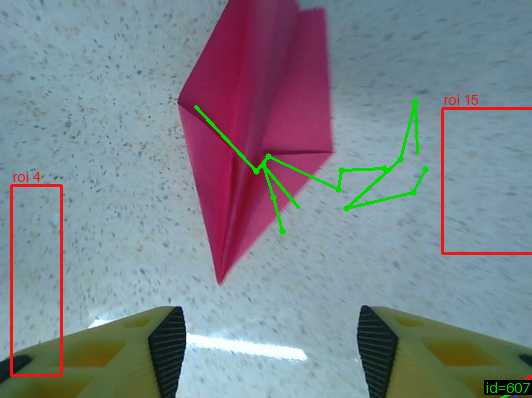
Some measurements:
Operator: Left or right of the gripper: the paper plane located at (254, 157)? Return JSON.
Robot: {"answer": "left"}
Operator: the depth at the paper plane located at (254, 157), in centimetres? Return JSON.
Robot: {"answer_cm": 23.3}
